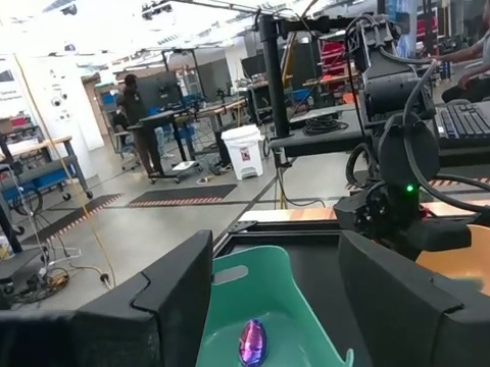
Tool frame: the teal bin at (256, 292)'s up/down offset from the tool axis? (Unit: centimetres) A rough figure will do. Say it as you would aloud.
Answer:
down twenty-eight centimetres
What vertical jog, in the gripper's own frame, puts the fingertips in line with the iridescent purple spoon at (254, 335)? (Unit: centimetres) A rough figure will do. Say it as you would aloud.
Answer:
down thirty centimetres
Estimate depth: the iridescent purple spoon at (254, 335). (Unit: centimetres) A rough figure will do. Say it as you would aloud.
Answer:
forty-six centimetres
